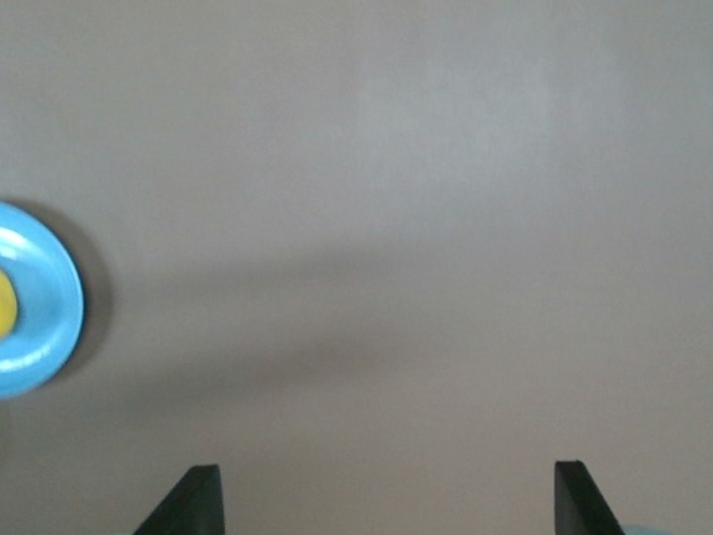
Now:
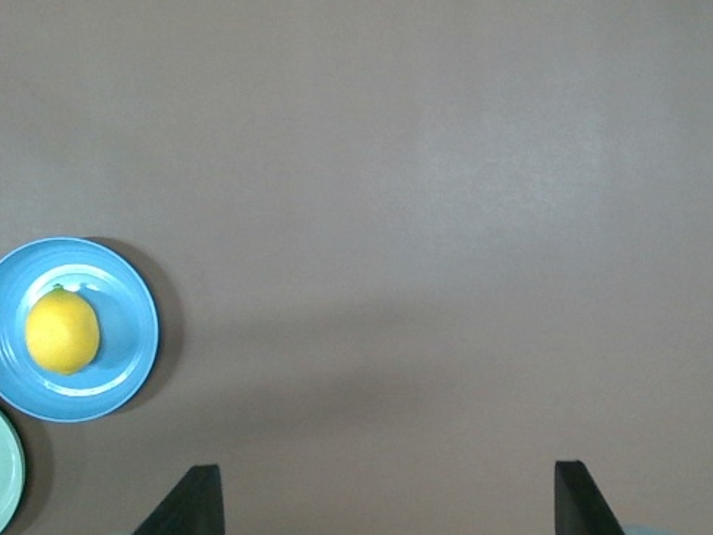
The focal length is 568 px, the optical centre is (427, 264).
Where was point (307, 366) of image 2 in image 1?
[248, 328]
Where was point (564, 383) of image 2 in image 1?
[512, 338]
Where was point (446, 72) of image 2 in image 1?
[386, 14]
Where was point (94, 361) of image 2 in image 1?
[13, 332]
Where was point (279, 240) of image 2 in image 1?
[212, 197]
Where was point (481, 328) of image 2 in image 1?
[428, 285]
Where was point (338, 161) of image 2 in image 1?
[272, 111]
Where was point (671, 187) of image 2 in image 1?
[619, 138]
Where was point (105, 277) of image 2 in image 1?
[18, 240]
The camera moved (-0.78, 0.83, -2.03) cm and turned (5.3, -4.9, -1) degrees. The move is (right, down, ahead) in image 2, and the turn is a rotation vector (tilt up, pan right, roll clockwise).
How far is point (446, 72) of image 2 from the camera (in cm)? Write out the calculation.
Match in image 1: (386, 14)
Lens distortion: small
Corrected for the turn = (386, 14) rotated by (-5.3, 4.9, 1) degrees = (439, 75)
Shift in x = 439 - 446 = -7 px, too small to triangulate
Estimated depth ≈ 60.6 cm
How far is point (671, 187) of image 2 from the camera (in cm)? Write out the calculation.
Match in image 1: (619, 138)
Lens distortion: small
Corrected for the turn = (619, 138) rotated by (-5.3, 4.9, 1) degrees = (673, 193)
Shift in y = 193 - 187 = 6 px, too small to triangulate
Estimated depth ≈ 61.1 cm
